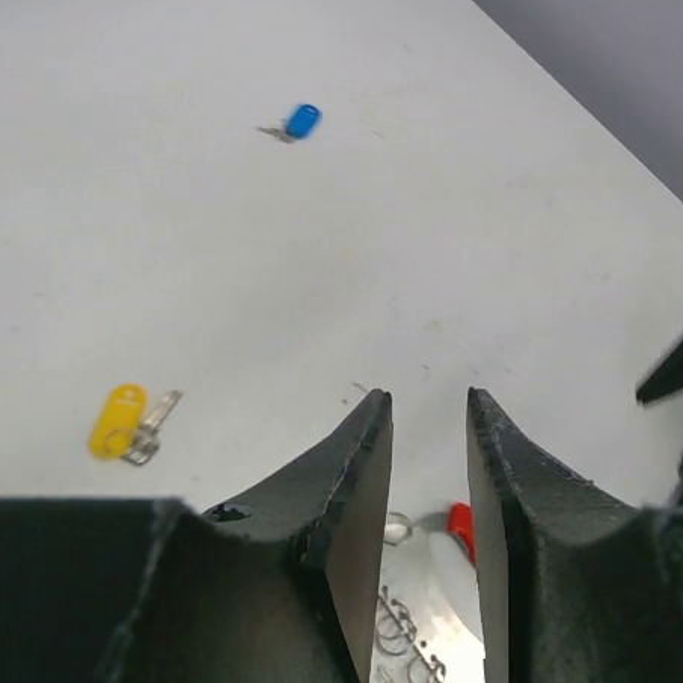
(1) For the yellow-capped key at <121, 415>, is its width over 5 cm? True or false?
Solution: false
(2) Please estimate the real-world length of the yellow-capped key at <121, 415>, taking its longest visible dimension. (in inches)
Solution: 1.9 in
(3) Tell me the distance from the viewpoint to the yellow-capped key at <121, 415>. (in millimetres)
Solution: 357 mm
